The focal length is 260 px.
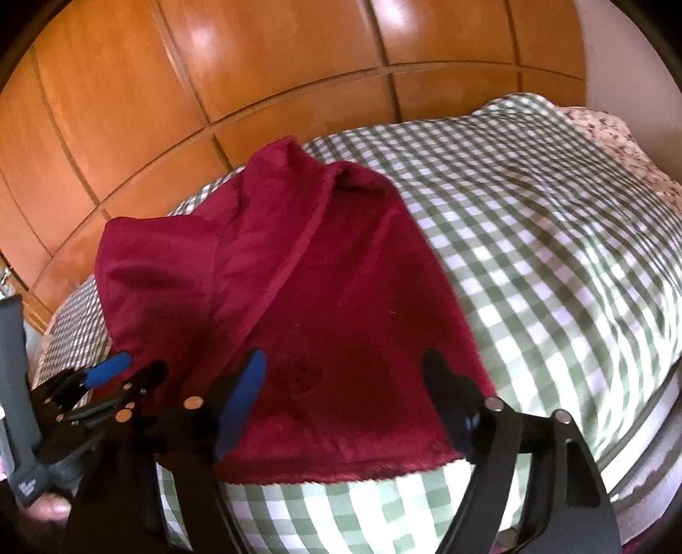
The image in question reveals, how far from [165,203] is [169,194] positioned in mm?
30

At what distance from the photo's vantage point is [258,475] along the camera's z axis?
0.409 ft

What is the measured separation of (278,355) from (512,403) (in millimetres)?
162

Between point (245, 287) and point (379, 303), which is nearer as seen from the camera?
point (379, 303)

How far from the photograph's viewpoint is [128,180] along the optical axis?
1.550 ft

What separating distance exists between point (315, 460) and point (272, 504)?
0.171 feet

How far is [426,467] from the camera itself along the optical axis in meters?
0.102

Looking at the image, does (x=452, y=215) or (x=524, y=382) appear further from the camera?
(x=452, y=215)

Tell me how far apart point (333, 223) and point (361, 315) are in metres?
0.119

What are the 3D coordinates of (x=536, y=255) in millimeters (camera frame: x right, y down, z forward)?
(177, -28, 186)

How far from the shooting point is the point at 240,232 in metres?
0.271

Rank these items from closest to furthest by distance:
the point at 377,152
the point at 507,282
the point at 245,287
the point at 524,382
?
the point at 524,382 < the point at 507,282 < the point at 245,287 < the point at 377,152

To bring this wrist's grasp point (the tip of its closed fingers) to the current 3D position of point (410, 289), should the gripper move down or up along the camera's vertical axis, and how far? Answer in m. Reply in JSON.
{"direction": "up", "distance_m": 0.035}

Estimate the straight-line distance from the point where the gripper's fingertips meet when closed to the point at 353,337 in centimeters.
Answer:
4.6

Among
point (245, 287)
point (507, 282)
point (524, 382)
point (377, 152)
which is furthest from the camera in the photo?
point (377, 152)

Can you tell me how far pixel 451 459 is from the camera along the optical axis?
10.2 centimetres

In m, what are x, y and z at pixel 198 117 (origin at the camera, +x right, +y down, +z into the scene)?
(-0.305, -0.370, 0.430)

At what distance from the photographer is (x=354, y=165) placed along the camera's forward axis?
298 millimetres

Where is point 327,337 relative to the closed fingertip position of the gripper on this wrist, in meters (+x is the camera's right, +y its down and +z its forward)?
(-0.008, -0.002, 0.051)

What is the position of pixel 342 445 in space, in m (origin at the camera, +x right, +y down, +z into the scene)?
(0.002, 0.087, 0.126)

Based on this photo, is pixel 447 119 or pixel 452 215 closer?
pixel 452 215

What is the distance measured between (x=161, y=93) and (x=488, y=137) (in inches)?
26.62

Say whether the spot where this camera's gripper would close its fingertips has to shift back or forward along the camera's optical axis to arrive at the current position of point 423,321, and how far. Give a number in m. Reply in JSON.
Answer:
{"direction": "forward", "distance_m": 0.036}

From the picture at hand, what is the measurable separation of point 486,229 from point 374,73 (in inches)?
18.14

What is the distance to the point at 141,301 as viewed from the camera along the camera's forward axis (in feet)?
0.617

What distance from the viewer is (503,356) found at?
144 mm

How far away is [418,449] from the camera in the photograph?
4.31 inches
